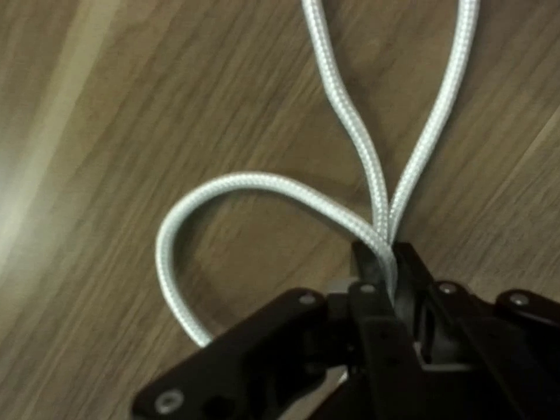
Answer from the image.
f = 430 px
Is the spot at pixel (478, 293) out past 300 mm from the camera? no
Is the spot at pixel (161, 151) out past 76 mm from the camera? yes
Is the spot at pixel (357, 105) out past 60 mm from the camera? yes
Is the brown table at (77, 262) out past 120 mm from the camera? yes
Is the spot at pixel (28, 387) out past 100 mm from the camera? yes
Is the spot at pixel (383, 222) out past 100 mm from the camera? yes
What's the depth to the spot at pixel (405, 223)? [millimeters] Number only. 166
